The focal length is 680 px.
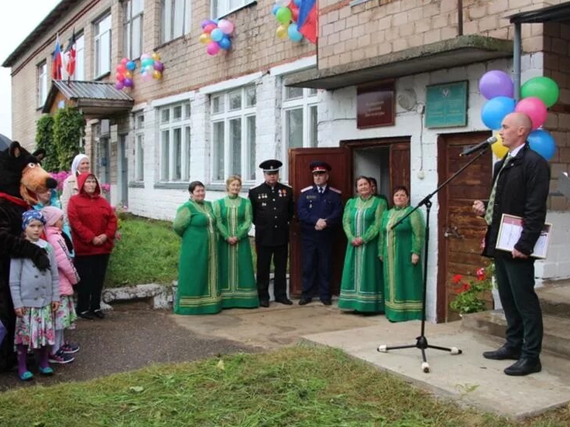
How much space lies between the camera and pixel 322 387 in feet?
15.3

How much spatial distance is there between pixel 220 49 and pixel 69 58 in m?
9.54

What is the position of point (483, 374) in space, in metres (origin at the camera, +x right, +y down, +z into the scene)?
(1.38, 1.12, 4.80)

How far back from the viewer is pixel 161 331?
7.04 meters

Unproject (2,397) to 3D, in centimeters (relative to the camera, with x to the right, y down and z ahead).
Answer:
(-196, 129, 472)

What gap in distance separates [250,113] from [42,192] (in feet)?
23.2

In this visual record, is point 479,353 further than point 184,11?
No

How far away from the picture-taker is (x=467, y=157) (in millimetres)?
7206

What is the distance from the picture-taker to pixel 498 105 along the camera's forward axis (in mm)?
5780

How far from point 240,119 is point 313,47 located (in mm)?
2902

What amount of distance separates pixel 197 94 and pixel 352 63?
285 inches

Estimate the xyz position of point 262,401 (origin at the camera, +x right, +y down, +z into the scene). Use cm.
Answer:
(-15, 122, 445)

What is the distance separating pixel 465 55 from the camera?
6.43m

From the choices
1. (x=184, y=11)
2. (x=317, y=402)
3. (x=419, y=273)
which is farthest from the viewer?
(x=184, y=11)

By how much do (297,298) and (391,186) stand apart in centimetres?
186

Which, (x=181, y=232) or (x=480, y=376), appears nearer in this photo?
(x=480, y=376)

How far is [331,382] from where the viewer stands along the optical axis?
4786 millimetres

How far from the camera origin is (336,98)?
29.1ft

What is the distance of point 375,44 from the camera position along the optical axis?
820 centimetres

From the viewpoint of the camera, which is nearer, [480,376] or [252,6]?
[480,376]

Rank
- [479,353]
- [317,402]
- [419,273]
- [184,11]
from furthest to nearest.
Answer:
[184,11] > [419,273] > [479,353] > [317,402]

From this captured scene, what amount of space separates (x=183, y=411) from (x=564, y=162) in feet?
13.6

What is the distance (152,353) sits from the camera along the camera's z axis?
20.1 feet
